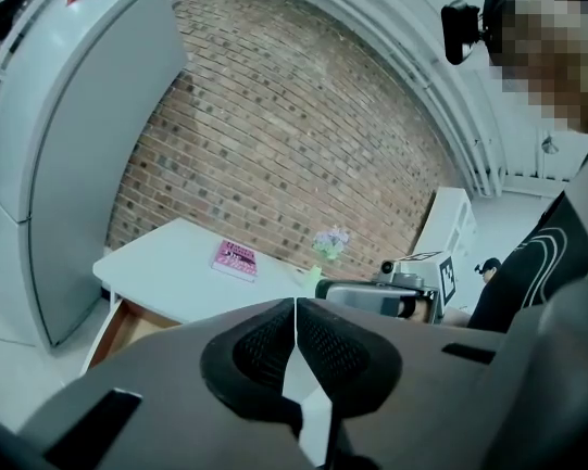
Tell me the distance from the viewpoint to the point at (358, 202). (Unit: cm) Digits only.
114.6

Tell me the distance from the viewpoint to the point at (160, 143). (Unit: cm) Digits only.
66.9

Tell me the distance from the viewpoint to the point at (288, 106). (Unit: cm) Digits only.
81.5

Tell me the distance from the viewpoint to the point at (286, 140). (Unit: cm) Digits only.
87.5

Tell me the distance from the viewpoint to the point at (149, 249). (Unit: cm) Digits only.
43.4

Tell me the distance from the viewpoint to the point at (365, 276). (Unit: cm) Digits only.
138.6

